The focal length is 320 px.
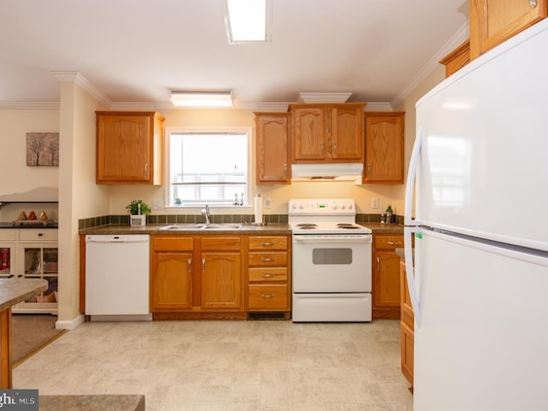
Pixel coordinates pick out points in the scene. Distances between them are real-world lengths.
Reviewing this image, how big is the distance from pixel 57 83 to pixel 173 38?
173cm

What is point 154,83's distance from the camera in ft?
10.8

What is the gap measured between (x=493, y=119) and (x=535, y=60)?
6.3 inches

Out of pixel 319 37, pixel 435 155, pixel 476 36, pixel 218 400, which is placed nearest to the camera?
pixel 435 155

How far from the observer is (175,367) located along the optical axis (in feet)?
7.78

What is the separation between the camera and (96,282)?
3.24 m

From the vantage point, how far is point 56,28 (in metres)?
2.34

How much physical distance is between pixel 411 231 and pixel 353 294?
2145mm

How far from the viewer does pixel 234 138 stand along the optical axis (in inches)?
156

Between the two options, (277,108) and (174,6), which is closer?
(174,6)

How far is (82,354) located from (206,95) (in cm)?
264

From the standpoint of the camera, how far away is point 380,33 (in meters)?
2.34

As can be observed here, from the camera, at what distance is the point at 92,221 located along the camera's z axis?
11.6 ft

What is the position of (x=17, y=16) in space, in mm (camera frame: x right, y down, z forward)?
(-1738, -1287, 2208)

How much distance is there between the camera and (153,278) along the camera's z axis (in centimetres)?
328

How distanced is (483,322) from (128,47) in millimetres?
2931

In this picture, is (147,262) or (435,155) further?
(147,262)

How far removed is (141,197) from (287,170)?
1.85 metres

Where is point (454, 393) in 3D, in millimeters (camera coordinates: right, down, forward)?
(564, 587, 978)

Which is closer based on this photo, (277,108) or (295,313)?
(295,313)

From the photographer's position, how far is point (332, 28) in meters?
2.28

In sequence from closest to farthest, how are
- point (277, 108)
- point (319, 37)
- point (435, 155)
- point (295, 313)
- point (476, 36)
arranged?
point (435, 155)
point (476, 36)
point (319, 37)
point (295, 313)
point (277, 108)

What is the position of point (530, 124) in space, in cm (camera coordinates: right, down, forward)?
(55, -17, 66)
